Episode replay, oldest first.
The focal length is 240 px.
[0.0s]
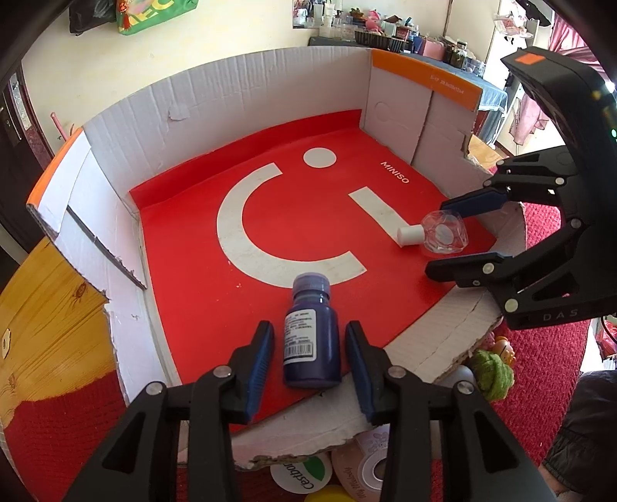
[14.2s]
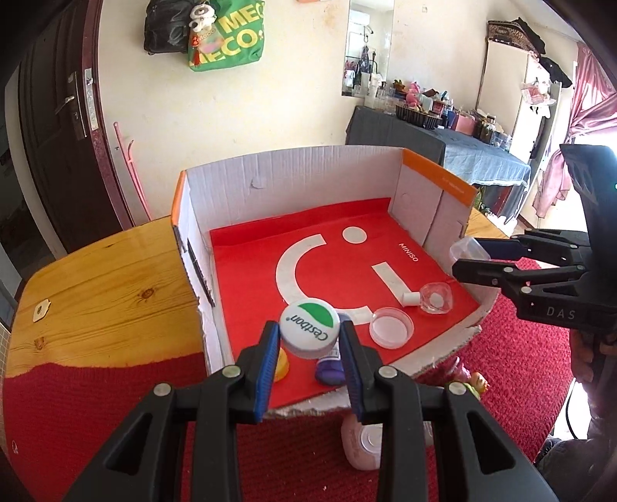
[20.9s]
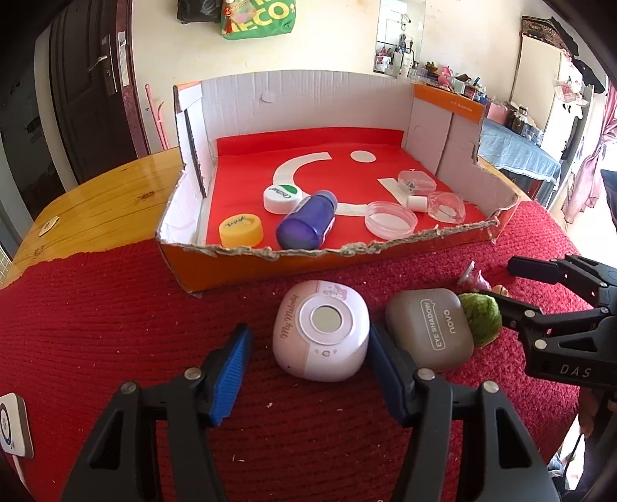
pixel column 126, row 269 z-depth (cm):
14.8
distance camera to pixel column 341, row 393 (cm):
10.5
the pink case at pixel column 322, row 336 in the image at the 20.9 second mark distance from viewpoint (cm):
9.7
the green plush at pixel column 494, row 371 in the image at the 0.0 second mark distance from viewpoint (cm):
9.7
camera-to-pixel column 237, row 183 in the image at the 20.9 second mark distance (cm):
21.9
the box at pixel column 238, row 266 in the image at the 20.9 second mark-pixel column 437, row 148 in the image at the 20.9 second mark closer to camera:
box at pixel column 238, row 266 in the image at the 20.9 second mark
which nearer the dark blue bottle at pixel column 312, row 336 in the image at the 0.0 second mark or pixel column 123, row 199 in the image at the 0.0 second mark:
dark blue bottle at pixel column 312, row 336 in the image at the 0.0 second mark
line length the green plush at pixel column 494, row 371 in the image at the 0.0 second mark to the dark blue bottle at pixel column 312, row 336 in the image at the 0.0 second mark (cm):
11.0
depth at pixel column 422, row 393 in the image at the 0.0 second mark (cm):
6.3
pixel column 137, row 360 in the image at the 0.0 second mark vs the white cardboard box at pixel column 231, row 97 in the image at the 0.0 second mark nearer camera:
pixel column 137, row 360 in the image at the 0.0 second mark
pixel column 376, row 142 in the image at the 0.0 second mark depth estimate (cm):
23.2
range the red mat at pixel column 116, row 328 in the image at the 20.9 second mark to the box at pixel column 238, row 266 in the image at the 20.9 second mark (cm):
10.2
